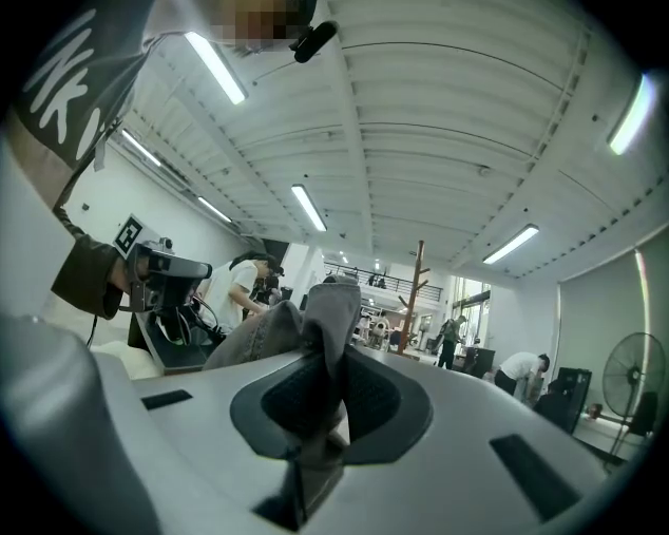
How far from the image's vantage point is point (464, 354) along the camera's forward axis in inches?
131.77

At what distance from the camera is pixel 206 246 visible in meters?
4.38

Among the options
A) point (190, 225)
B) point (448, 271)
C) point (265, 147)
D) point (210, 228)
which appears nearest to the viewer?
point (265, 147)

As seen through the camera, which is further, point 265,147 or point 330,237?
point 330,237

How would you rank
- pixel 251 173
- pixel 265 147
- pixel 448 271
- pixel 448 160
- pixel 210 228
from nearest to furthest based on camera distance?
pixel 448 160, pixel 265 147, pixel 251 173, pixel 448 271, pixel 210 228

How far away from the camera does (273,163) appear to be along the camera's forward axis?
209.5cm

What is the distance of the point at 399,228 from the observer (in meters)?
2.78

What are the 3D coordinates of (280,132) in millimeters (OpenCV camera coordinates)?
(-665, -1651, 1548)

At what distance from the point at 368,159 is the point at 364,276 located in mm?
5236

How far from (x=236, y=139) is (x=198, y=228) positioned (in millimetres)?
3699

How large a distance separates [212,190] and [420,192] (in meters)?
4.43

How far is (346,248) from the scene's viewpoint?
399.7 centimetres

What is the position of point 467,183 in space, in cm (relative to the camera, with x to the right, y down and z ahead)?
(153.6, -97.2, 138.8)

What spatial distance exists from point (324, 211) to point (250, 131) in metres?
1.85

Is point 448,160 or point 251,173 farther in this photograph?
point 251,173

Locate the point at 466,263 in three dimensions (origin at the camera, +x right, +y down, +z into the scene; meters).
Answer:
(3.040, -0.095, 3.049)

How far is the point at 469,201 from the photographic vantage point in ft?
5.26

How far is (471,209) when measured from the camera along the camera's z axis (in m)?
1.70

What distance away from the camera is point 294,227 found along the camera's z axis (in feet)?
12.94

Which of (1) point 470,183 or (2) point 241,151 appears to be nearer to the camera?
(1) point 470,183

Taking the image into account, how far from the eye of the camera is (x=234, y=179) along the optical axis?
271.1 centimetres

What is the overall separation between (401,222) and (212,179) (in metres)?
4.12

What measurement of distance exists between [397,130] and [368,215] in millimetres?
1415
